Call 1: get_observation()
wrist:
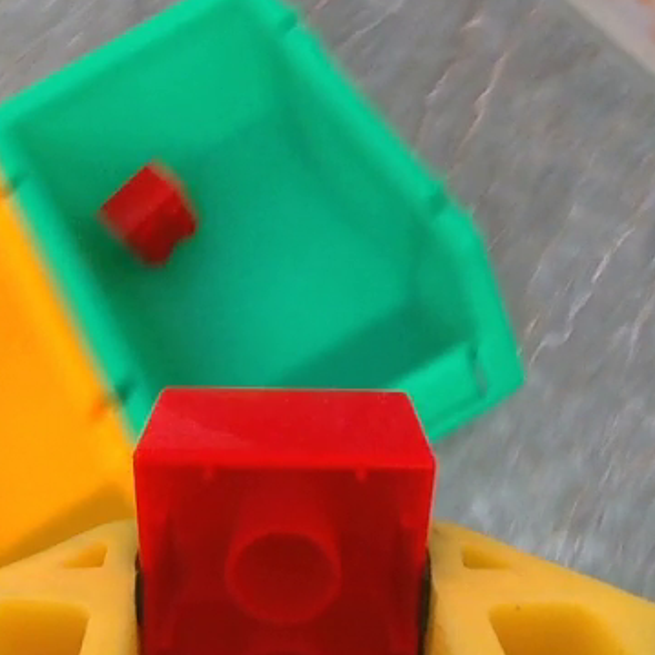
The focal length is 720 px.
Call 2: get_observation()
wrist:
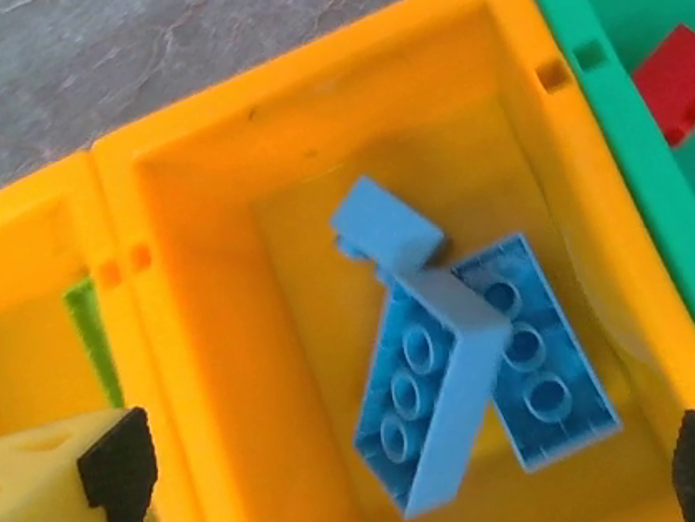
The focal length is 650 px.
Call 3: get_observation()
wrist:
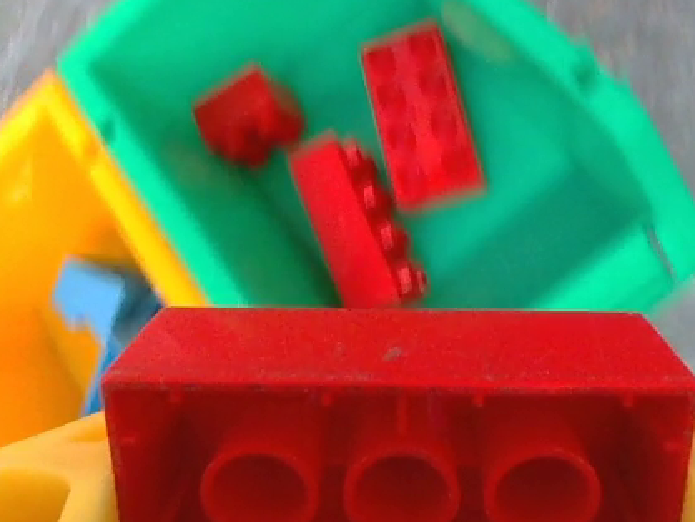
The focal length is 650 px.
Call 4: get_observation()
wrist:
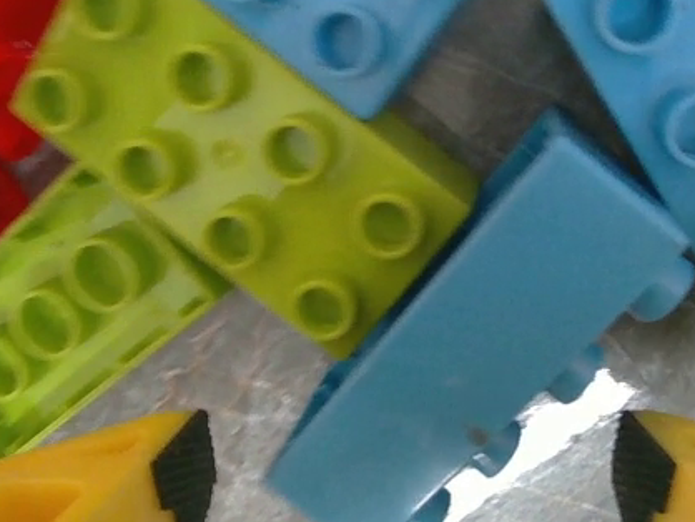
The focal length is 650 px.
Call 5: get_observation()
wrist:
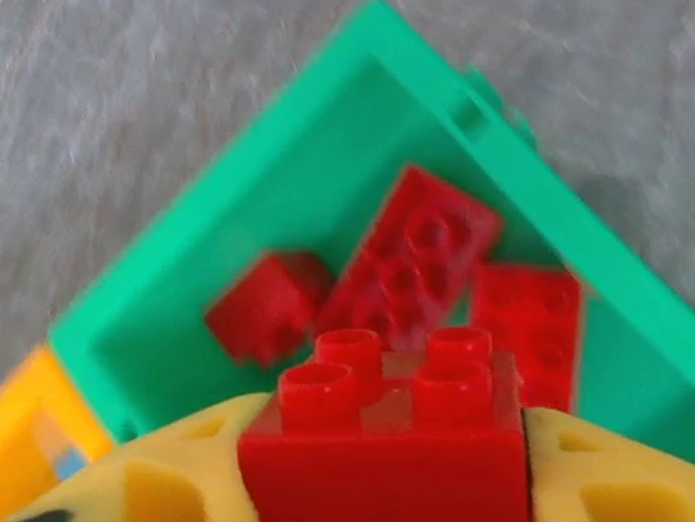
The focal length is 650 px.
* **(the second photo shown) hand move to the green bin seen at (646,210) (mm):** right: 53 / up: 6 / forward: 62
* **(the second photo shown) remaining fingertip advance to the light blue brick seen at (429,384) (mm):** 73
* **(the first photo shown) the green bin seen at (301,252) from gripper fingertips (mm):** 220
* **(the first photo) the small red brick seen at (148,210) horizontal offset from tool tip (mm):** left: 58
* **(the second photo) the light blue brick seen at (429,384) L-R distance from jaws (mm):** right: 5
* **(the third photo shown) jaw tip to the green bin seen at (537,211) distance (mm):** 154
